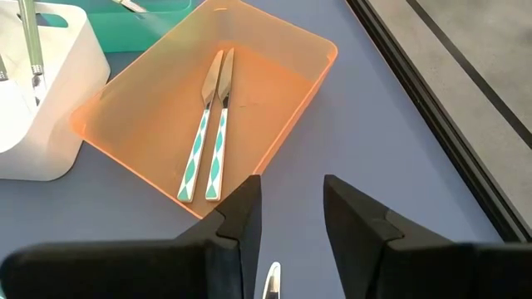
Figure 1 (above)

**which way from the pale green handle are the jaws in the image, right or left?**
right

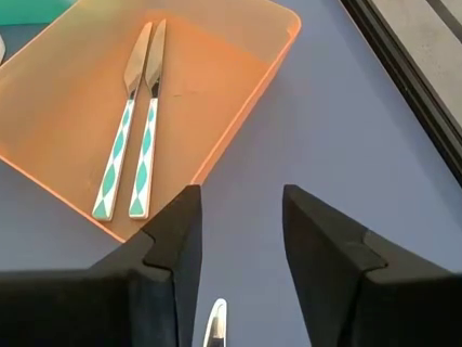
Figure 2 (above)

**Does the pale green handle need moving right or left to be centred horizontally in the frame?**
right

